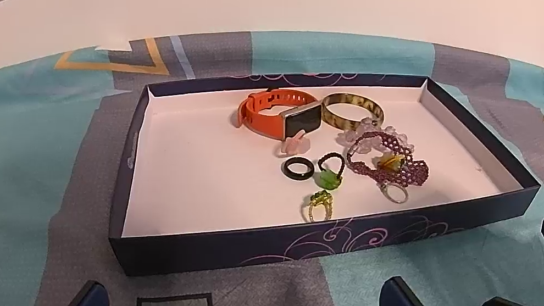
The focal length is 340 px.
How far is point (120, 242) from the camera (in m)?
0.158
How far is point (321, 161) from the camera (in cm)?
23.5
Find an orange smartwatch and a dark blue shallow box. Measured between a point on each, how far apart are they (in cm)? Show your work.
Orange smartwatch: pixel (305, 111), depth: about 26.4 cm
Dark blue shallow box: pixel (201, 195), depth: about 22.4 cm
Offset in the image plane: about 10.2 cm
Depth offset = 26.4 - 22.4 = 4.0 cm
Straight-line distance = sqrt(offset in the image plane^2 + depth offset^2) = sqrt(10.2^2 + 4.0^2) = 11.0 cm
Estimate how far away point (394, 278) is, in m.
0.102
